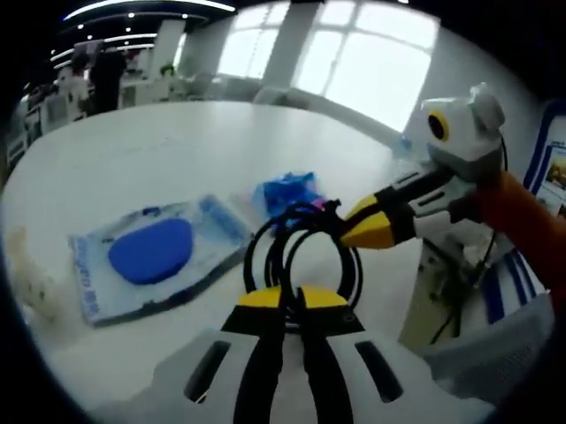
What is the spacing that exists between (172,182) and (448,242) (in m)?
2.324

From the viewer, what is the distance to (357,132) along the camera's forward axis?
4.887ft

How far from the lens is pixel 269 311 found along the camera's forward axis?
0.077 meters

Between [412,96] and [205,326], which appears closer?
[205,326]

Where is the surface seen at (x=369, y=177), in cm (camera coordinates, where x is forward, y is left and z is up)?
(55.4, -24.9, 9.4)

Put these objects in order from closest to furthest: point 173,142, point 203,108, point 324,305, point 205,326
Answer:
point 324,305, point 205,326, point 173,142, point 203,108

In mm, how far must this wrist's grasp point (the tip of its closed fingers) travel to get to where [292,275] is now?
83

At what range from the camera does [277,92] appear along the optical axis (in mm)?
1285

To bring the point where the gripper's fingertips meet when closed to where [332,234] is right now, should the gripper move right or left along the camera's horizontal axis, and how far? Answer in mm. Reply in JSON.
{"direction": "right", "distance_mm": 41}

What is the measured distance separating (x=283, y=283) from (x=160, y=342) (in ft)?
0.403

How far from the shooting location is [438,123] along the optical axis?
0.110m

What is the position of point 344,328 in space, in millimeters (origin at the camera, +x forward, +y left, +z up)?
(63, -22, -50)

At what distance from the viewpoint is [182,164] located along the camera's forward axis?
1.019 feet

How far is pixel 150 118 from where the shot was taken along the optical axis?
0.480 m

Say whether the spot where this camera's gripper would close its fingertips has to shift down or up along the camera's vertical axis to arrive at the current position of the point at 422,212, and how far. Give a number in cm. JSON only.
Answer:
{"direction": "up", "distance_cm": 4.7}

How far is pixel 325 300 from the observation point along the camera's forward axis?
0.288 ft

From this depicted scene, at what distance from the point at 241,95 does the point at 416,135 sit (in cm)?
223.9

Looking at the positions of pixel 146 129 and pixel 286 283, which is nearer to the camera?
pixel 286 283

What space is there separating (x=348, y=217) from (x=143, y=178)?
31.9 cm

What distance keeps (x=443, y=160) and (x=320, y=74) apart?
2683mm

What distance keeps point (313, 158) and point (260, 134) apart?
7.72 inches

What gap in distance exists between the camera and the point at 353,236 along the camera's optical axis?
0.151 meters

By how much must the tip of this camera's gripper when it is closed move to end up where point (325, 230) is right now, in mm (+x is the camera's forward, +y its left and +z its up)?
(45, -34, 30)

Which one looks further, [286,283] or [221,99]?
[221,99]

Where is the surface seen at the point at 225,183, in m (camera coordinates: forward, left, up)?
(0.305, 0.111, 0.042)

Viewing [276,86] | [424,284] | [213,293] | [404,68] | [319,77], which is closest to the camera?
[213,293]

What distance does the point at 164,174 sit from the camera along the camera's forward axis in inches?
10.70
